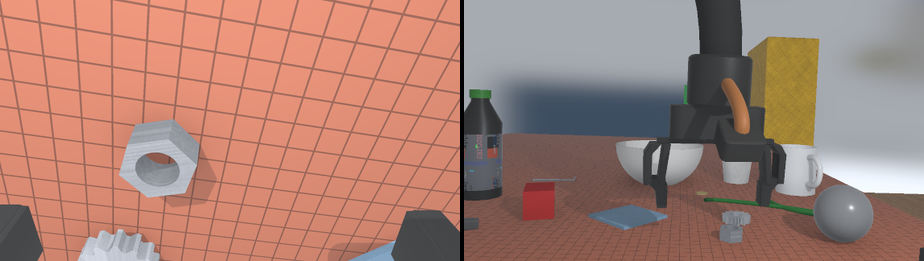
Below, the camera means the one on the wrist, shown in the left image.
<question>If I wanted my jaws lined up with the nut near (154, 171), how far would I slide sideways?
(1) right: 2.7 cm
(2) left: 2.7 cm</question>
<answer>(2) left: 2.7 cm</answer>
<question>Moving forward 2 cm along where it's aimed, does the hand stay short of the nut near (154, 171)?
(1) No
(2) Yes</question>
<answer>(2) Yes</answer>
